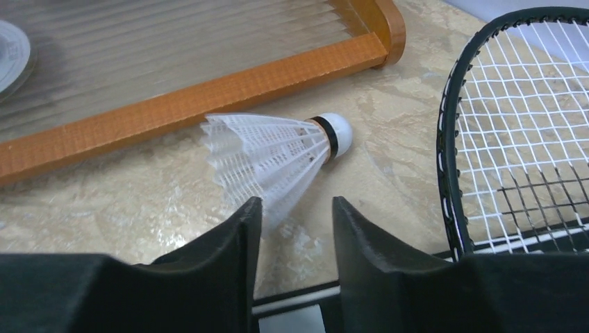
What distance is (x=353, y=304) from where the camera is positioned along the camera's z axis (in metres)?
0.10

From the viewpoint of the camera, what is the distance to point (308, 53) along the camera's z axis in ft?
0.63

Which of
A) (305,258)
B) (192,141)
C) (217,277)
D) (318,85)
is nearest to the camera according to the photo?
(217,277)

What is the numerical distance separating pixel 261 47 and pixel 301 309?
17.0cm

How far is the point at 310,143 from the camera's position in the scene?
0.516ft

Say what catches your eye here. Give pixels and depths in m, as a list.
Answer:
- white shuttlecock (278,148): 0.151 m
- racket (443,159): 0.123 m

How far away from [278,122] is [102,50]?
142 millimetres

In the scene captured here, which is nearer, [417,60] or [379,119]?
[379,119]

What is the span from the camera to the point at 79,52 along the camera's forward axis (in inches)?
7.79

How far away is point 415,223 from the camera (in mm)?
170

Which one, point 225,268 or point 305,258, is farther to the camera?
point 305,258

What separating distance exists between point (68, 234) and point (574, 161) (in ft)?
1.00

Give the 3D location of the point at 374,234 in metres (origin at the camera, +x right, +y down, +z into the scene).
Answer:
(0.024, 0.020, 0.096)

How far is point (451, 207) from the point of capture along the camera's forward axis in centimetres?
11.4

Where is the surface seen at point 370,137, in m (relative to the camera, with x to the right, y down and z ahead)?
(0.044, -0.022, 0.191)

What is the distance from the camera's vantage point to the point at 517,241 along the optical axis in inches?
6.42

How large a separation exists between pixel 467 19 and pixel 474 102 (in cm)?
8.3

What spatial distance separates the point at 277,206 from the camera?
5.77 inches
